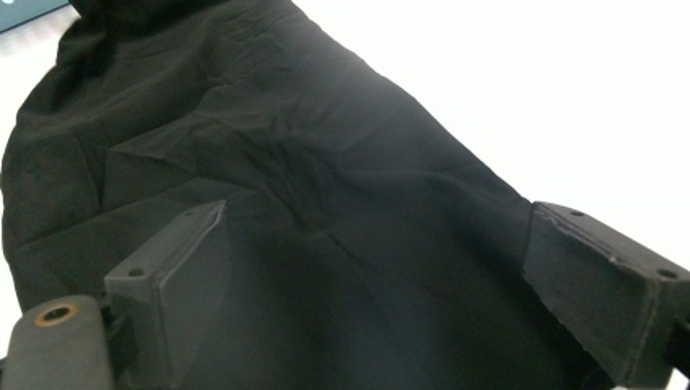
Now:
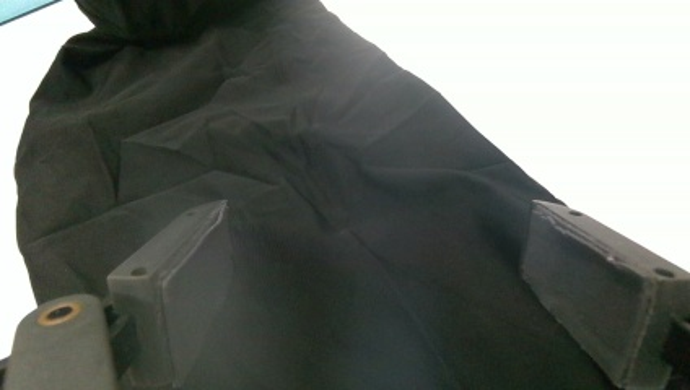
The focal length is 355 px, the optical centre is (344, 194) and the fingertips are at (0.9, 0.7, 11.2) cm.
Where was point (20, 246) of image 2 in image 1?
[5, 253]
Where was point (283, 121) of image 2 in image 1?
[264, 128]
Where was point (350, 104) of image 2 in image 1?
[328, 111]
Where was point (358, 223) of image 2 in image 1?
[335, 224]
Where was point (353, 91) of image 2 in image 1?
[332, 98]
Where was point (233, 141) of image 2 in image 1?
[215, 149]
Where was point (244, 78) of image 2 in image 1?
[227, 87]
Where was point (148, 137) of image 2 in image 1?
[133, 146]
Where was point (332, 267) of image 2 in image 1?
[310, 267]
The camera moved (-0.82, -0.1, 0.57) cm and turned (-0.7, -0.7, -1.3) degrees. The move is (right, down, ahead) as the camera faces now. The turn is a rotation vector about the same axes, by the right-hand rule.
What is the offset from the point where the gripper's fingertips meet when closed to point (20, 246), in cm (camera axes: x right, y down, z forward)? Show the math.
Match in image 1: (5, 253)
Lens distortion: small
Corrected for the turn = (5, 253) rotated by (0.7, 0.7, 1.3) degrees = (13, 240)
Disparity in x = 13 - 20 = -7 px, too small to triangulate
Estimated depth ~ 16.6 cm
Right of the camera ~ -15.3 cm
Down from the camera ~ 2.4 cm
Offset = (right, down, depth) - fingertips = (-15.3, 2.4, 16.6) - (0.9, 0.7, 11.2) = (-16.2, 1.7, 5.4) cm
Between the fingers? no
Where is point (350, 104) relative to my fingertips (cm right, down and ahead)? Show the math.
Match in image 1: (328, 111)
Lens distortion: small
Corrected for the turn = (328, 111) rotated by (0.7, 0.7, 1.3) degrees = (334, 106)
Disparity in x = 334 - 350 = -16 px
Pixels from centre = 334 - 344 = -10 px
Depth = (focal length * move right - pixels from centre * move ahead) / disparity = (355 * (-0.82) - (-10) * 0.57) / (-16) = (-291.1 - (-5.7)) / (-16) = -285.4 / (-16) = 17.8 cm
Right of the camera = (x - centre x) * depth / focal length = (350 - 344) * 17.8 / 355 = 0.3 cm
Down from the camera = (y - centre y) * depth / focal length = (104 - 194) * 17.8 / 355 = -4.5 cm
Offset = (right, down, depth) - fingertips = (0.3, -4.5, 17.8) - (0.9, 0.7, 11.2) = (-0.6, -5.2, 6.6) cm
Between the fingers? no
